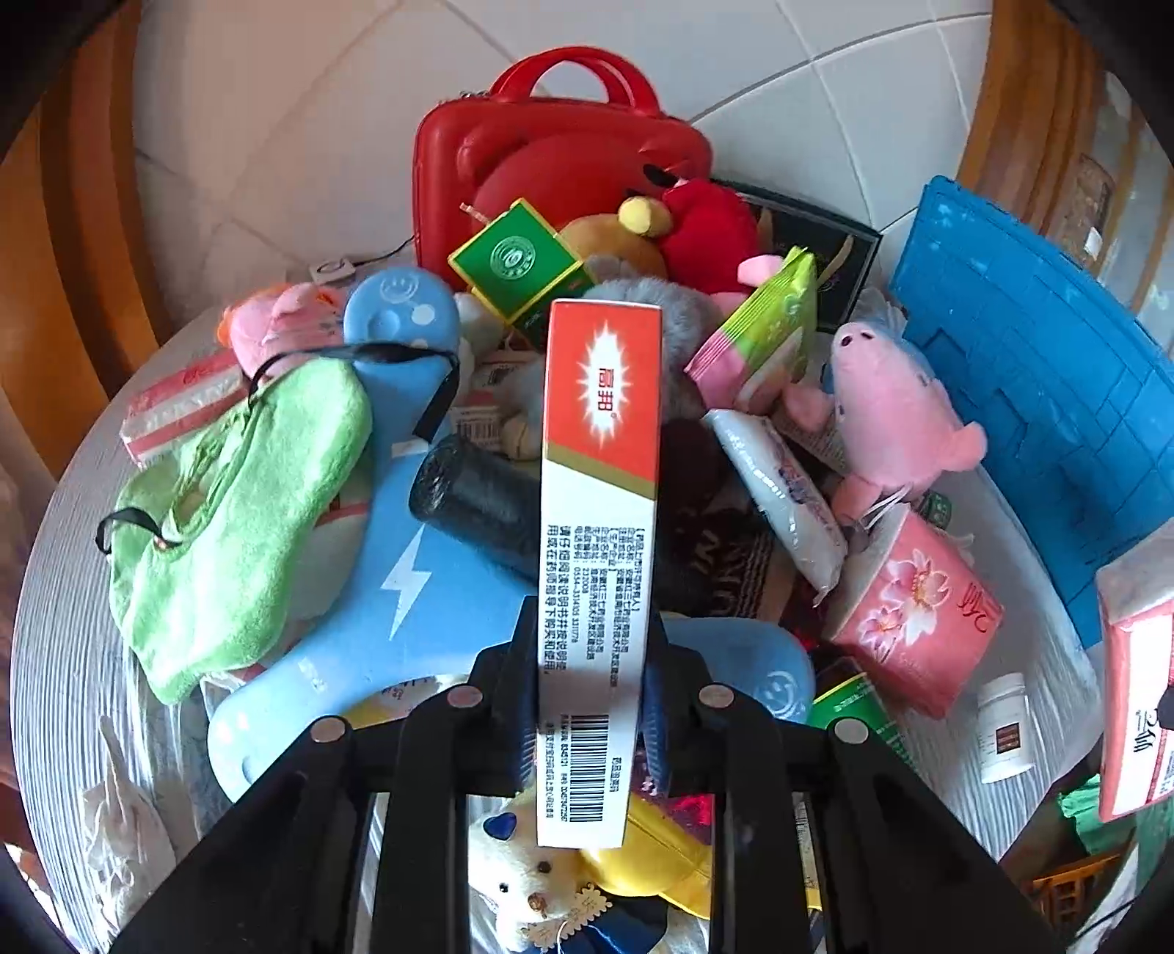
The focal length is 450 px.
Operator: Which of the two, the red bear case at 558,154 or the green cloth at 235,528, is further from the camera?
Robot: The red bear case is more distant.
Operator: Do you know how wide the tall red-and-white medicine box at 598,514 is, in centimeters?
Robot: Somewhere near 2.2 centimeters.
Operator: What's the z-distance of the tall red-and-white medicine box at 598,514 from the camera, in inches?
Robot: The depth is 3.4 inches.
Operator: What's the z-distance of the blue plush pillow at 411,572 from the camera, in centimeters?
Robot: It's 15.3 centimeters away.
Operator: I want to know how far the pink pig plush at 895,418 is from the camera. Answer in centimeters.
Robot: Close to 20.1 centimeters.
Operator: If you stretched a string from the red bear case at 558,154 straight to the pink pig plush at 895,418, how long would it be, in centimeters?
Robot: It's about 33.2 centimeters.
